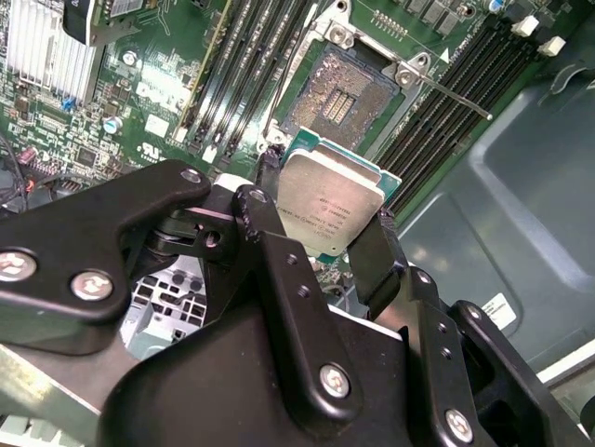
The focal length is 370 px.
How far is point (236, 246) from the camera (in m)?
0.11
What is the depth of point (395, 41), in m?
0.21
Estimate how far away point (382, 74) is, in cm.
21.5
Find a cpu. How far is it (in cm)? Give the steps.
Position in the image: (330, 208)
Opposite edges: (279, 173), (369, 223)
Apparent span = √((369 - 279)² + (223 - 173)²) = 103 px
Real span ≈ 4.3 cm
Depth = focal length × real span / apparent span = 370 × 4.3 / 103 = 15.4 cm
